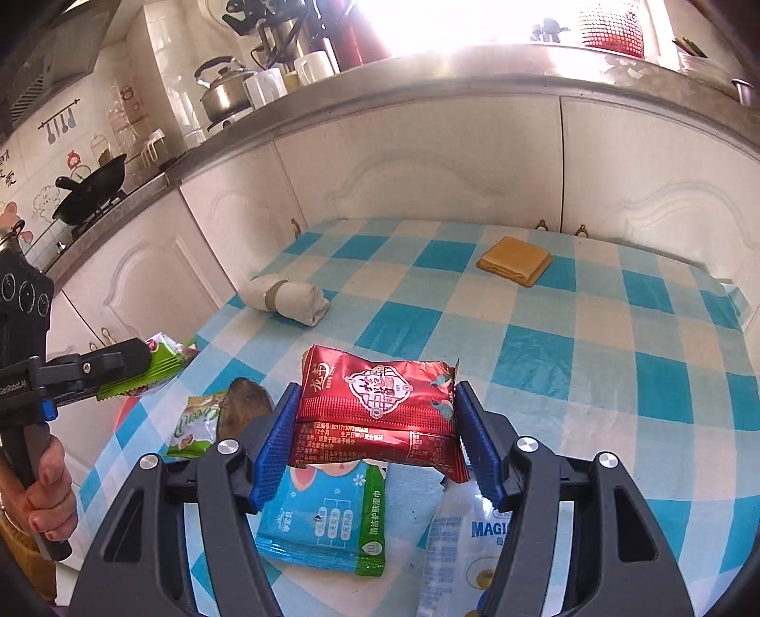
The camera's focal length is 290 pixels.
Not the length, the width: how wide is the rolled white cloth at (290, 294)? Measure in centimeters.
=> 3.4 cm.
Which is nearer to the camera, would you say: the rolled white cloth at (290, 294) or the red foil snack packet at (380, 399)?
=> The red foil snack packet.
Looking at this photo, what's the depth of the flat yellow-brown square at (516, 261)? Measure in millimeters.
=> 256 mm.
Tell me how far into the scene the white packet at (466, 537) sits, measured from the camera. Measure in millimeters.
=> 87 mm.
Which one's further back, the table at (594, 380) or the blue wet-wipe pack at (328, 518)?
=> The table.
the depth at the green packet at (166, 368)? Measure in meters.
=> 0.125 m.
